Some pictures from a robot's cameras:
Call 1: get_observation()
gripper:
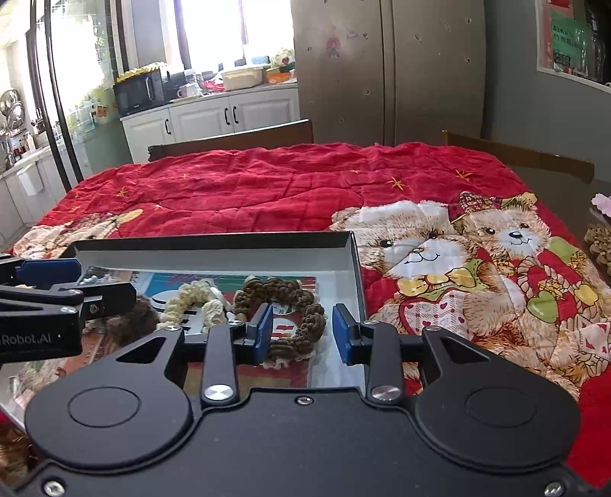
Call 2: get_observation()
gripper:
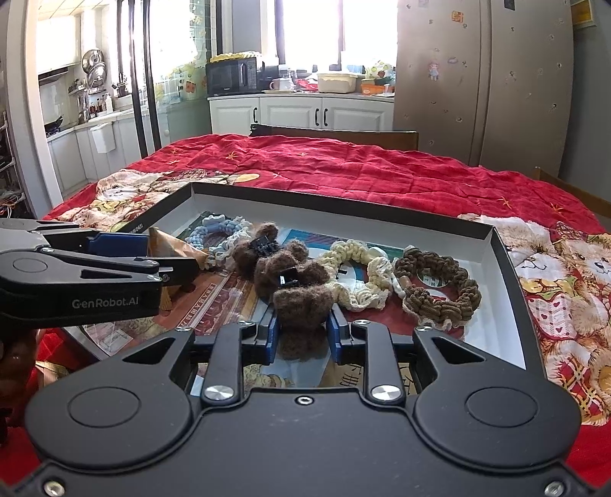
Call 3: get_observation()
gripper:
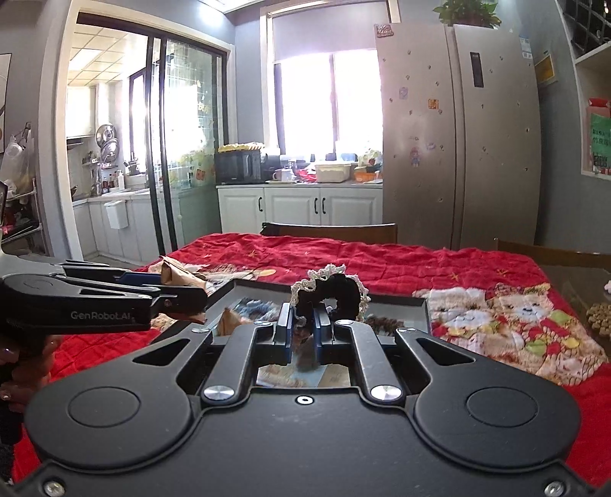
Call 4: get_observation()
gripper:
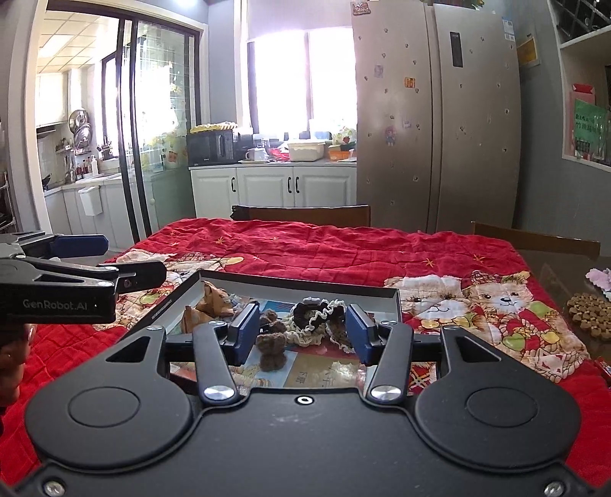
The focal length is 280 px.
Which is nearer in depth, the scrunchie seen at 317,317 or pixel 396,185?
The scrunchie seen at 317,317

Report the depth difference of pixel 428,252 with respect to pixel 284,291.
Roughly 5.5 inches

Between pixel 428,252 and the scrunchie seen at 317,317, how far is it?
Roughly 13.8 inches

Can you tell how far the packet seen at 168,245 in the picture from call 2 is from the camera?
Roughly 7.2 inches

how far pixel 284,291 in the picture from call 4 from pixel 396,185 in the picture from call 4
Roughly 46.2 inches

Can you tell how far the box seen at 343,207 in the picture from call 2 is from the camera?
Roughly 10.2 inches

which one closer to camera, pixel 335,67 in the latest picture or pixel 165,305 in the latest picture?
Pixel 165,305 in the latest picture

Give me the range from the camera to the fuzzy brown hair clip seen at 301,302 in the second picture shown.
Roughly 5.0 inches

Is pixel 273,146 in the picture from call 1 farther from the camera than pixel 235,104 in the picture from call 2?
No

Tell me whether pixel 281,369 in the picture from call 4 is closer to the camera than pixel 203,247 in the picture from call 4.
Yes

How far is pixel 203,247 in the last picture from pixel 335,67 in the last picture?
Roughly 78.6 inches

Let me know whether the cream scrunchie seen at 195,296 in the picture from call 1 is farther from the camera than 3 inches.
Yes

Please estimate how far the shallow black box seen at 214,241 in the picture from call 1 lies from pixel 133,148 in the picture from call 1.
Roughly 81.7 inches

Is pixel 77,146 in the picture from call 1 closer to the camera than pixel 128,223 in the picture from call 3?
Yes

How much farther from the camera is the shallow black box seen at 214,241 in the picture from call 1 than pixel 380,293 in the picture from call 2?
2.4 inches

